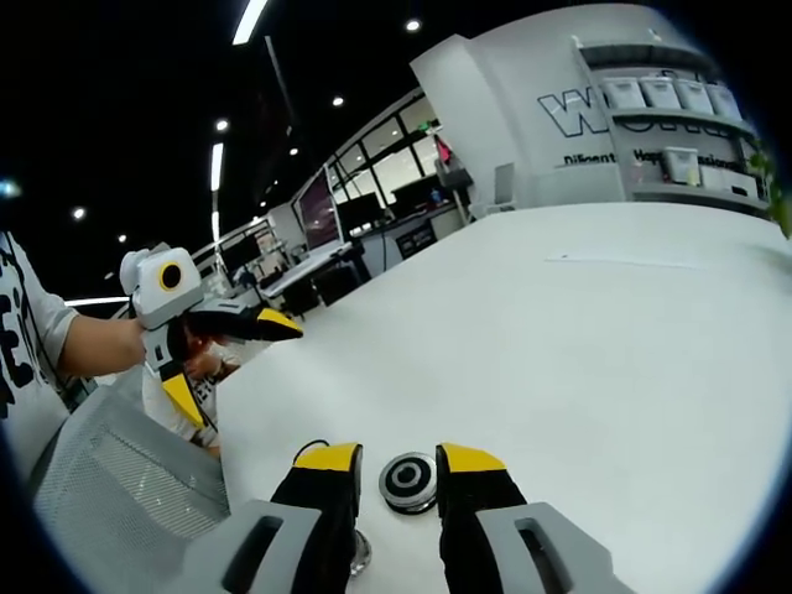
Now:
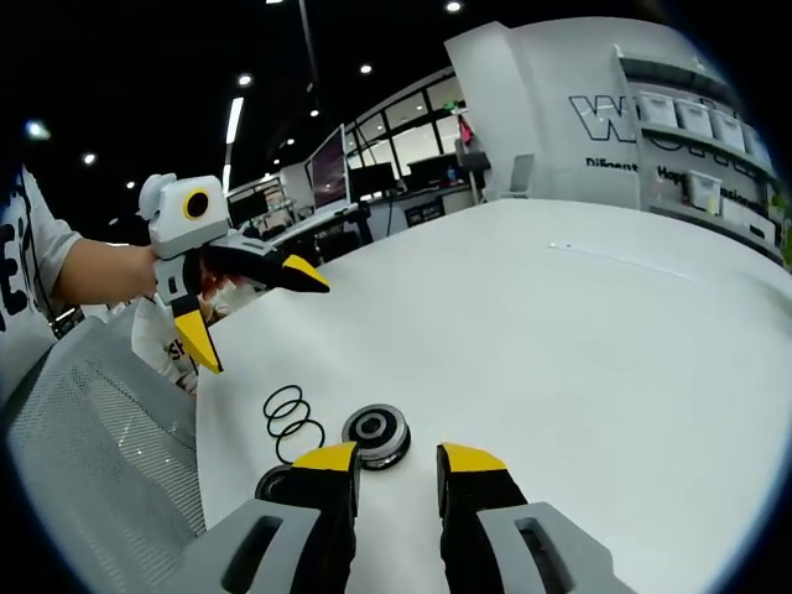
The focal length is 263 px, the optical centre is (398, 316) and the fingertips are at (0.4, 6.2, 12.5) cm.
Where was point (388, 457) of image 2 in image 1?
[425, 503]
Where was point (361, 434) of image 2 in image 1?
[398, 484]
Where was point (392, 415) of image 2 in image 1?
[426, 462]
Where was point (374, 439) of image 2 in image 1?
[410, 488]
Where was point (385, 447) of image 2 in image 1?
[421, 494]
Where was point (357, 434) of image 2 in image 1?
[393, 484]
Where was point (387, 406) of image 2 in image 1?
[420, 454]
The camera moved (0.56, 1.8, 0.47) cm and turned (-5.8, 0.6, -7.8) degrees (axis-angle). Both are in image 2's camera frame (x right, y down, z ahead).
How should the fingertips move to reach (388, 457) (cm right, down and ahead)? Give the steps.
In image 1: (425, 503)
Lens distortion: significant, but it mostly cancels in the depth
Corrected for the turn = (425, 503) rotated by (5.8, -0.6, 7.8) degrees = (398, 467)
Parallax in x = 398 - 388 = 10 px
Pixels from centre = 398 - 398 = 0 px
Depth = (focal length * move right - pixels from centre * move ahead) / parallax = (263 * 0.56 - 0 * 0.47) / 10 = (147.28 - 0) / 10 = 147.28 / 10 = 14.7 cm
Right of the camera: about -0.6 cm
Down from the camera: about 8.8 cm
Offset = (right, down, depth) - fingertips = (-0.6, 8.8, 14.7) - (0.4, 6.2, 12.5) = (-1.0, 2.6, 2.2) cm
Between the fingers? no
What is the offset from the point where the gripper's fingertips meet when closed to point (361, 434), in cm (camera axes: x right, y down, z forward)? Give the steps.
In image 1: (398, 484)
Lens distortion: too large to triangulate
Depth: about 14.7 cm
Right of the camera: about -2.2 cm
Down from the camera: about 7.2 cm
Offset = (right, down, depth) - fingertips = (-2.2, 7.2, 14.7) - (0.4, 6.2, 12.5) = (-2.6, 1.0, 2.2) cm
Between the fingers? no
